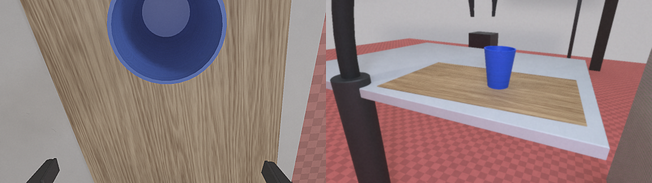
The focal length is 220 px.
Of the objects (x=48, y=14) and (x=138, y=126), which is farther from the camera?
(x=138, y=126)

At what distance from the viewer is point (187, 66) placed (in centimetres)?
19.2

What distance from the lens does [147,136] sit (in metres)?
0.336

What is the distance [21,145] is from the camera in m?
0.347

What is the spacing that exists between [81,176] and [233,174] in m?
0.256

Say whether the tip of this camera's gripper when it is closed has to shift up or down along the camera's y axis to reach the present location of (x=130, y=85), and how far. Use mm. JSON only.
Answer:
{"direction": "up", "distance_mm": 47}

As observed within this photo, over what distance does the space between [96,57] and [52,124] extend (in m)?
0.131

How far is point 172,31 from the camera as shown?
26.3 cm

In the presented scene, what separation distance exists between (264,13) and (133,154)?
0.268 metres

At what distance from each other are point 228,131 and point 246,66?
0.335ft

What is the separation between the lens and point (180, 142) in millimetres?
340

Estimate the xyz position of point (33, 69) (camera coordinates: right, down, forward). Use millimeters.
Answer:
(-170, -29, 292)

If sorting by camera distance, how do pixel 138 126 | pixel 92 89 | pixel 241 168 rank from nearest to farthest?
pixel 92 89 < pixel 138 126 < pixel 241 168

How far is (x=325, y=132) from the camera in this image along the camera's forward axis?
3.775 feet

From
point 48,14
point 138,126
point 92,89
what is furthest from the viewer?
point 138,126

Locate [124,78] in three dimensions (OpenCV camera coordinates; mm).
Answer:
(-51, -17, 294)

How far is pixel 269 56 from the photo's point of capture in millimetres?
280

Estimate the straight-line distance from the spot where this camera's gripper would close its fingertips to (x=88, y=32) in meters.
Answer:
0.207

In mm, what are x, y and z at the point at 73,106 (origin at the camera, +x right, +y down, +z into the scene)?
(-127, 22, 314)

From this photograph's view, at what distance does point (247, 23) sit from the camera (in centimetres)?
26.2

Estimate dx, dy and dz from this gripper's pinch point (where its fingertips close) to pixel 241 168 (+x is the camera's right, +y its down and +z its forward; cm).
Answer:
(13.0, 8.8, 24.7)

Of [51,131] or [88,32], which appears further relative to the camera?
[51,131]

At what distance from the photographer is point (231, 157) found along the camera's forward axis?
35.2cm

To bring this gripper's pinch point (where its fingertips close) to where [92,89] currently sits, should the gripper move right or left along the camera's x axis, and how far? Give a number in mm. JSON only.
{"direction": "left", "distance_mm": 95}

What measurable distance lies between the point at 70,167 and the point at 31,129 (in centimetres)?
8.8

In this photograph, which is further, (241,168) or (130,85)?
(241,168)

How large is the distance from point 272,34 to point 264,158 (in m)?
0.198
